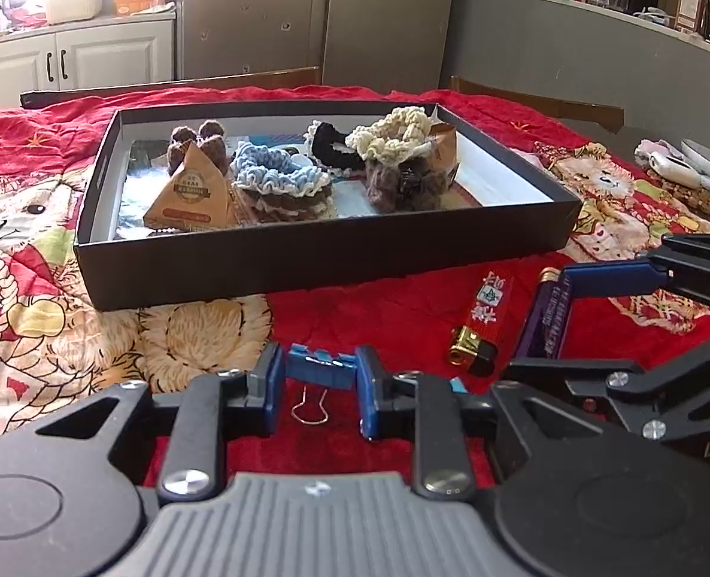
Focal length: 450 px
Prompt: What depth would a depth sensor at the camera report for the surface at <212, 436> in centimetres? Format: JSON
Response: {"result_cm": 7.6}

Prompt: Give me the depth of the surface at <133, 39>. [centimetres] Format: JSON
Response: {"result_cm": 127.1}

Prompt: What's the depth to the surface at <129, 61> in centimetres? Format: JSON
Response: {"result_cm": 131.4}

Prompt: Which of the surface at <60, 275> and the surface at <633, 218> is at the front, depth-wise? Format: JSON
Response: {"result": "surface at <60, 275>"}

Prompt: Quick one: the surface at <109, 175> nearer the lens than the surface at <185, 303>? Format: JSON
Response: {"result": false}

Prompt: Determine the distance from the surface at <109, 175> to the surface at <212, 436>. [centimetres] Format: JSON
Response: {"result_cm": 26.1}

